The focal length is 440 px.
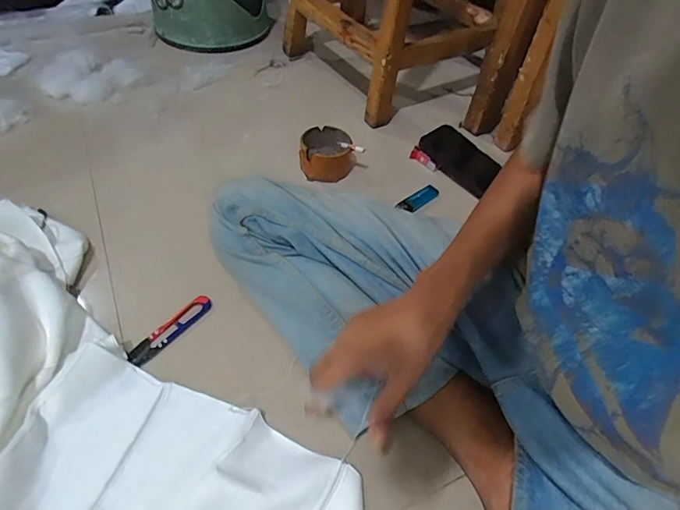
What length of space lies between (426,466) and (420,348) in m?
0.156

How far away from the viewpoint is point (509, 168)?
428mm

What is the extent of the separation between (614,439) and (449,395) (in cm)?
15.9

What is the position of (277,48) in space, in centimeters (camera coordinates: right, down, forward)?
(-15.5, -50.9, 108.1)

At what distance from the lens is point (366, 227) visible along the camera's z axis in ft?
1.593

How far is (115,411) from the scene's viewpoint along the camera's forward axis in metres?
0.449

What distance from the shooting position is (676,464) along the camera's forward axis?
0.807ft

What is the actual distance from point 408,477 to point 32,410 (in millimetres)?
369

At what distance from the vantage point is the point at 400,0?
26.47 inches

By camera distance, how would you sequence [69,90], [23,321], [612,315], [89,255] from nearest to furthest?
[612,315] → [23,321] → [89,255] → [69,90]

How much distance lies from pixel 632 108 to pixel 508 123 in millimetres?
530

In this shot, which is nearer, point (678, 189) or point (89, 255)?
point (678, 189)

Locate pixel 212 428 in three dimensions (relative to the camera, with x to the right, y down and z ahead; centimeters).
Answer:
(-12.9, 17.5, 44.2)

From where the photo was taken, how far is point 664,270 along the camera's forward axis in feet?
0.875

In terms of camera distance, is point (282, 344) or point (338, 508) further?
point (282, 344)

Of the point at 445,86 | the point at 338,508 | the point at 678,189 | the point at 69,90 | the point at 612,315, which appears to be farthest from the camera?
the point at 445,86

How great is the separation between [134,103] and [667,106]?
811 millimetres

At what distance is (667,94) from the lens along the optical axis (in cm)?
25.4

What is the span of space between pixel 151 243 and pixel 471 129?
662 mm

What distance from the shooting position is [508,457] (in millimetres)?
397

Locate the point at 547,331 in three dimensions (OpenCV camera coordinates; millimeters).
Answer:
(171, 63, 360)

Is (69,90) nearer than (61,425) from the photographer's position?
No

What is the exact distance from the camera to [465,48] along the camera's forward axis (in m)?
0.831
